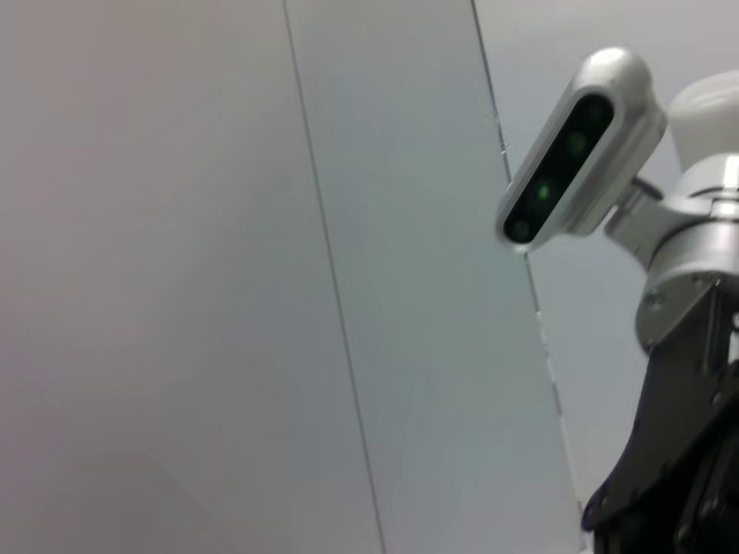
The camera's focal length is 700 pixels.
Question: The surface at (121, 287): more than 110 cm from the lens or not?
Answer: nope

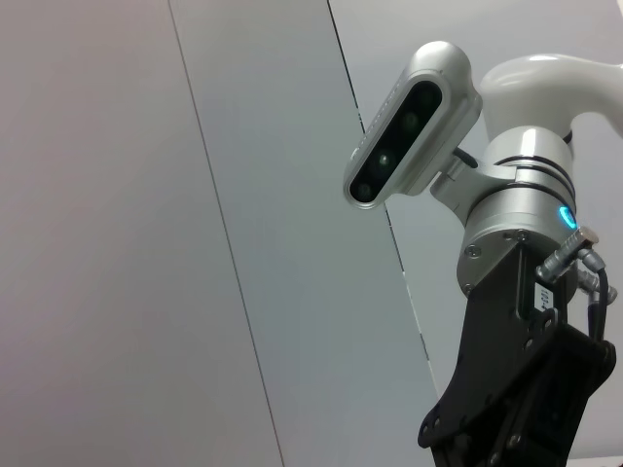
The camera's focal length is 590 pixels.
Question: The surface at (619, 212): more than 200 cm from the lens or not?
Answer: nope

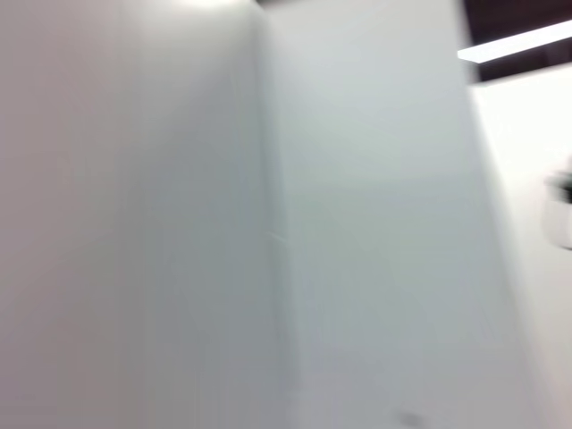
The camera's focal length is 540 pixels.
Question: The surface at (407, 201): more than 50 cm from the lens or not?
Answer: yep

